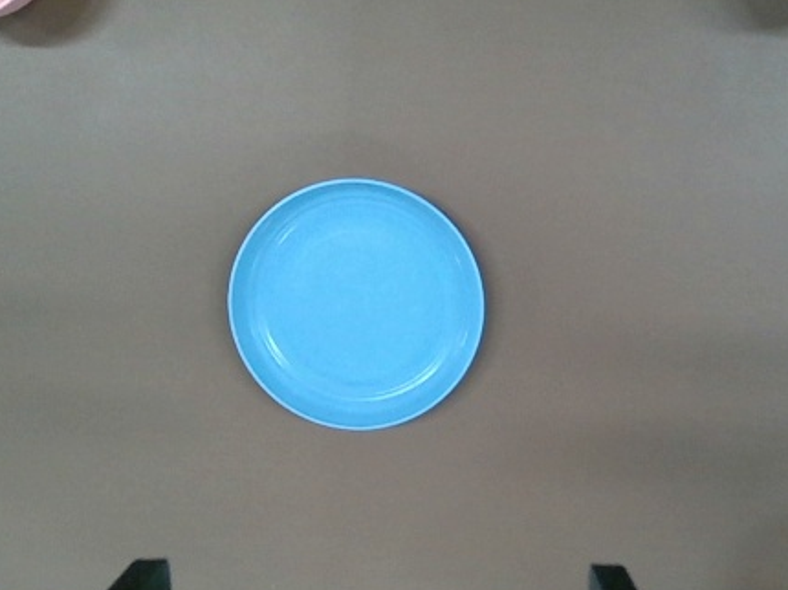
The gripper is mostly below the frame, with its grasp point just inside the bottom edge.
[request] So is the blue plate at (356, 305) left of the fingers, or right of them? Answer in JSON.
[reply] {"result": "left"}
[request] Is the gripper going to be short of the blue plate at (356, 305) even after moving 28 in in the direction it points? Answer in JSON.
[reply] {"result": false}
[request] In the image seen by the wrist camera, must the arm shift upward or downward to aim at the blue plate at (356, 305)? Answer in JSON.
[reply] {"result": "up"}
